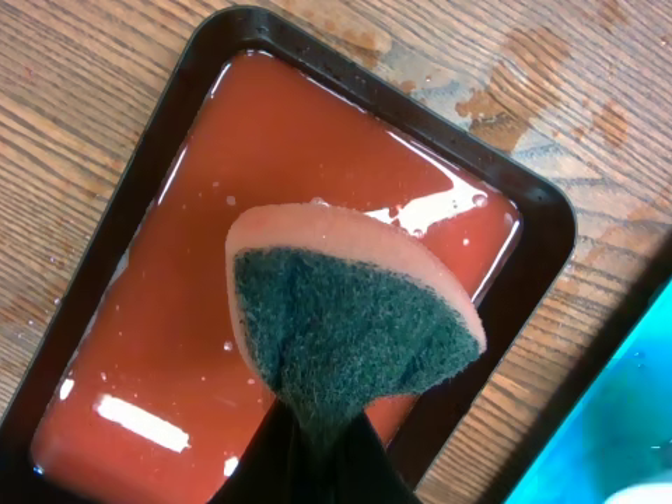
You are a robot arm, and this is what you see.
From this vantage point, how far off is the pink-and-green sponge near (356, 322) (cm)? Round it. Not visible? Then just say 'null'.
The depth is 8 cm.
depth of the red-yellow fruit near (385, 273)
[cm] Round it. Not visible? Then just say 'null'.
null
From the camera's point of view, how much farther is the surface at (340, 97) than the surface at (437, 346) (cm)? Round it.
Around 14 cm, I think.
Q: distance between the surface at (431, 178) and the surface at (552, 135) (cm)? Round it.
Estimated: 7 cm.
